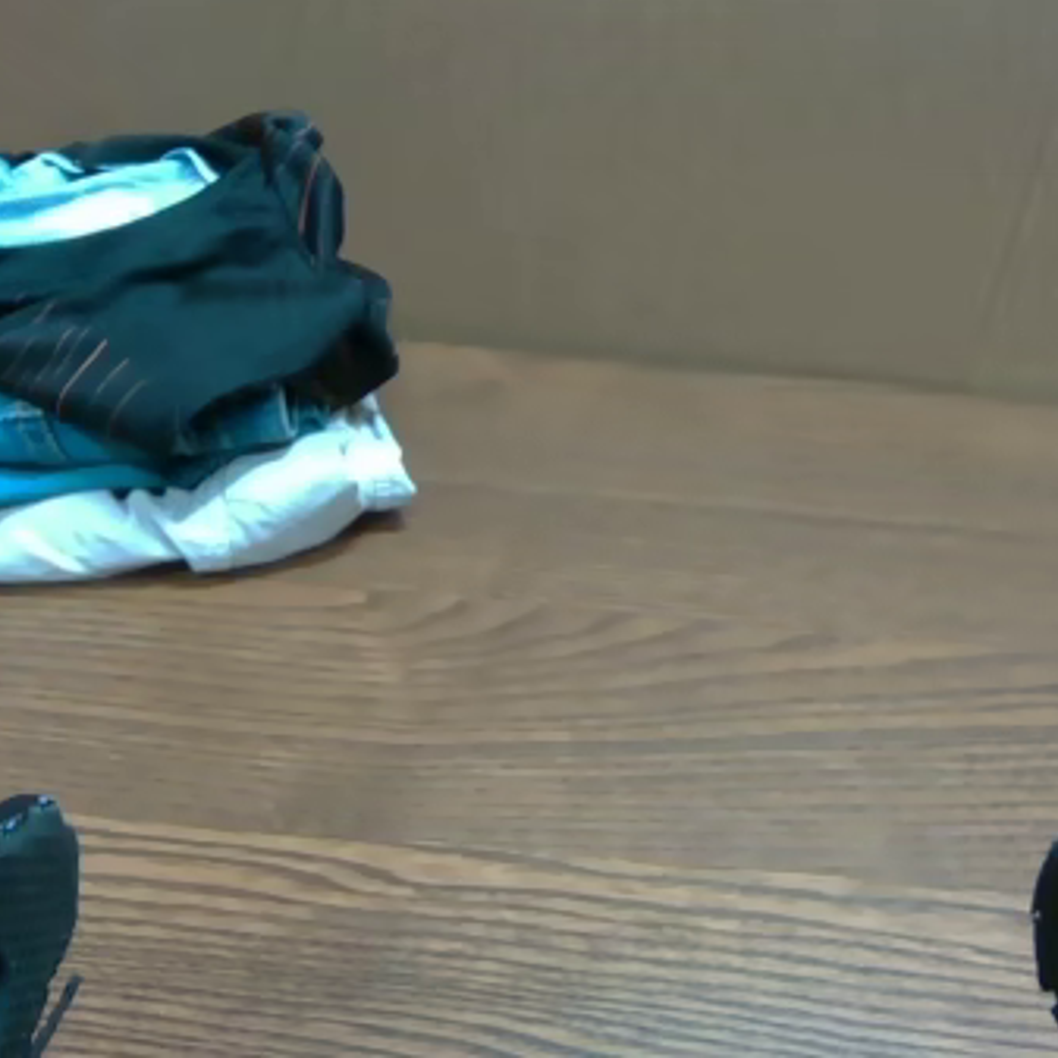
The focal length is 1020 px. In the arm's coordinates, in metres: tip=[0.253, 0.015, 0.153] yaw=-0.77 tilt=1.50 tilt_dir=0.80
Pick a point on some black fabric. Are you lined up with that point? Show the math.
Black fabric: pixel (139, 321)
Going straight down, the gripper lands: below the picture
Offset right in the picture ≈ -0.155 m
Offset up in the picture ≈ 0.297 m
Picture right, in the arm's axes = (cos(yaw), sin(yaw)) = (cos(-0.77), sin(-0.77)) = (0.718, -0.696)
Picture up, in the arm's axes = (-sin(yaw), cos(yaw)) = (0.696, 0.718)
Move = offset right × picture right + offset up × picture up = -0.155 × (0.718, -0.696) + 0.297 × (0.696, 0.718) = (0.095, 0.321) m
Target = tip + move = (0.253, 0.015) + (0.095, 0.321) = (0.348, 0.336) m
Distance to move = √(0.095² + 0.321²) = 0.335 m
Lined up (within 0.02 m)? 0.335 ≥ 0.02, so no
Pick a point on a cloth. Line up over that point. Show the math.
Cloth: pixel (280, 503)
Going straight down, the gripper lands: below the picture
Offset right in the picture ≈ -0.098 m
Offset up in the picture ≈ 0.274 m
Picture right, in the arm's axes = (cos(yaw), sin(yaw)) = (cos(-0.77), sin(-0.77)) = (0.718, -0.696)
Picture up, in the arm's axes = (-sin(yaw), cos(yaw)) = (0.696, 0.718)
Move = offset right × picture right + offset up × picture up = -0.098 × (0.718, -0.696) + 0.274 × (0.696, 0.718) = (0.120, 0.265) m
Target = tip + move = (0.253, 0.015) + (0.120, 0.265) = (0.373, 0.280) m
Distance to move = √(0.120² + 0.265²) = 0.291 m
Lined up to begin with (within 0.02 m)? 0.291 ≥ 0.02, so no
